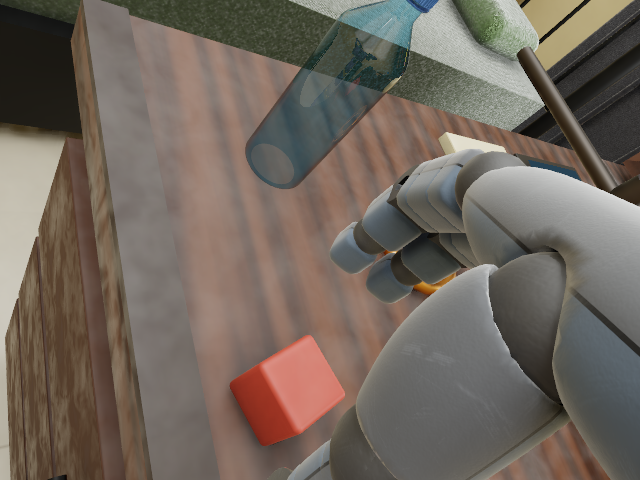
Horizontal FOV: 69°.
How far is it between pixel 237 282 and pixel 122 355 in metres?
0.099

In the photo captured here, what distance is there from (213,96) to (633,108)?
253.8 cm

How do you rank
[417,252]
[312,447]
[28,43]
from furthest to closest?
1. [28,43]
2. [312,447]
3. [417,252]

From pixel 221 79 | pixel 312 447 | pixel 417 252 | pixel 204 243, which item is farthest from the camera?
pixel 221 79

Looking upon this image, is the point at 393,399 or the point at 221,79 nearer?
the point at 393,399

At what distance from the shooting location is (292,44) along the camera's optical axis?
45.90 inches

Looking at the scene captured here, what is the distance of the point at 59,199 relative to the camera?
49.6cm

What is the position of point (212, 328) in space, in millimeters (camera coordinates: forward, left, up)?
(342, 79, -65)

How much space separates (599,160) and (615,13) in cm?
270.0

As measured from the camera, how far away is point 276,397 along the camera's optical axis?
291mm

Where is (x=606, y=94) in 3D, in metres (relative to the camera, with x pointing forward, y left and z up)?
(2.412, -1.476, 0.750)

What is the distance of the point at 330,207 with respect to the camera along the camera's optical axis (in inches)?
19.07

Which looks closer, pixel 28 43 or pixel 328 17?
pixel 28 43

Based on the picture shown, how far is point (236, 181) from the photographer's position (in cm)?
42.7

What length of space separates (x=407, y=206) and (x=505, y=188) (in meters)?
0.052

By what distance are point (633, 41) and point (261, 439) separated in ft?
9.170

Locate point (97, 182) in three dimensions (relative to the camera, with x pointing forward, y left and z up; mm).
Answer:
(373, 177, 46)

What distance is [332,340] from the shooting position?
15.78 inches

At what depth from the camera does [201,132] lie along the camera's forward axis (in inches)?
16.98

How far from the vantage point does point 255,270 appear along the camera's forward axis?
390 millimetres

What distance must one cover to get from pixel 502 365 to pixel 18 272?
3.789ft

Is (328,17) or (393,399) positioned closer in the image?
(393,399)

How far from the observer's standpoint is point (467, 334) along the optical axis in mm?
69
